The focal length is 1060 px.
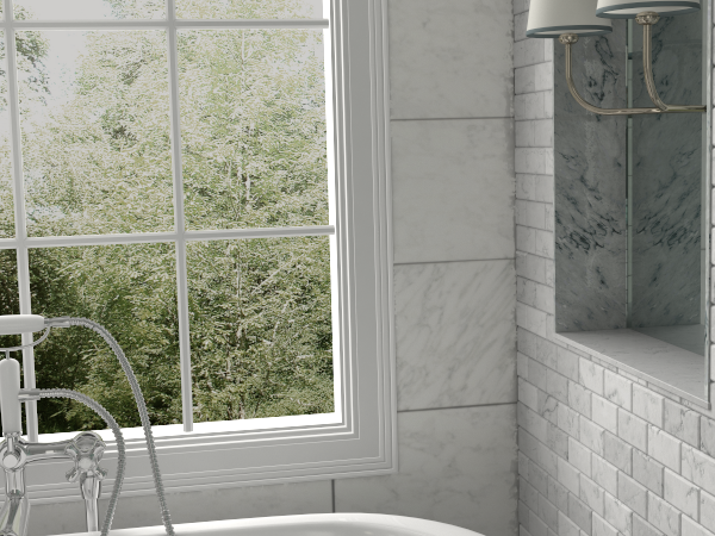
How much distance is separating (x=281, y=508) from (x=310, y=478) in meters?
0.11

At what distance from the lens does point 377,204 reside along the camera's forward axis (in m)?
2.67

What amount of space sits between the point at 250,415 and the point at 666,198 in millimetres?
5885

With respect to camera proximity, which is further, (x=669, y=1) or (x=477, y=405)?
(x=477, y=405)

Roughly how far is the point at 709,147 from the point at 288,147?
6076 millimetres

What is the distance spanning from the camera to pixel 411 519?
2.44m

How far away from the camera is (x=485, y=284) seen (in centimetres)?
276

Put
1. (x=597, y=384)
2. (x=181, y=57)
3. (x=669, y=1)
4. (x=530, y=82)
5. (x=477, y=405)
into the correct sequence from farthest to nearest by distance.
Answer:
(x=181, y=57) → (x=477, y=405) → (x=530, y=82) → (x=597, y=384) → (x=669, y=1)

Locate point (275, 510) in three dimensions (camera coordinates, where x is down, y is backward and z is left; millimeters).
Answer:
(622, -2717, 209)

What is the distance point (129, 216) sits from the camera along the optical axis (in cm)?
755

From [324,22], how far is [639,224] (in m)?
0.91

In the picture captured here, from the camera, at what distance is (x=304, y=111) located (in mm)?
7710

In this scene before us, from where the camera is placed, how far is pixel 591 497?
236 cm

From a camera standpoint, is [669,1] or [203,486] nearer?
[669,1]

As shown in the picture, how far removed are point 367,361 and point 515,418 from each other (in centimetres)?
44

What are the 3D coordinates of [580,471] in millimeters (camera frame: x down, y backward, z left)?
(461, -2412, -507)

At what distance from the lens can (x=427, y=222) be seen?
2709 mm

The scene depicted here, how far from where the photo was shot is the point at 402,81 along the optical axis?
105 inches

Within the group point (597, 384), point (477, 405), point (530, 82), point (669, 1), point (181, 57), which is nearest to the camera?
point (669, 1)

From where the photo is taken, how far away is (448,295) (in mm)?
2743

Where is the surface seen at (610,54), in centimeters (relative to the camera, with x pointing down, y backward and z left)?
(-50, -246, -59)

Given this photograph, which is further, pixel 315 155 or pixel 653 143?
pixel 315 155

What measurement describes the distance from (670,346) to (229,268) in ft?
18.5
